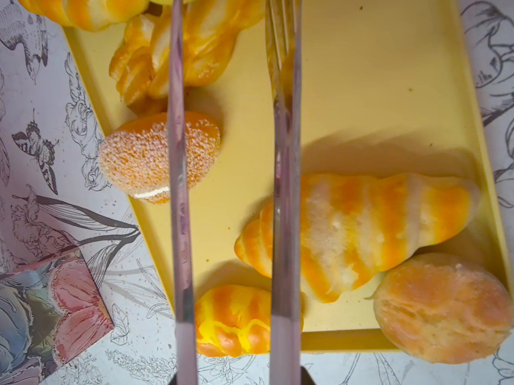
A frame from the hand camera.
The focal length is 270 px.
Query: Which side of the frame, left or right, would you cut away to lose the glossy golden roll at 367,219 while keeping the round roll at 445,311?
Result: left
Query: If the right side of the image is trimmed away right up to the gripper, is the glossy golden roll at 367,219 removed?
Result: yes
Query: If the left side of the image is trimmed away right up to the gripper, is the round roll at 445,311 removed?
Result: no
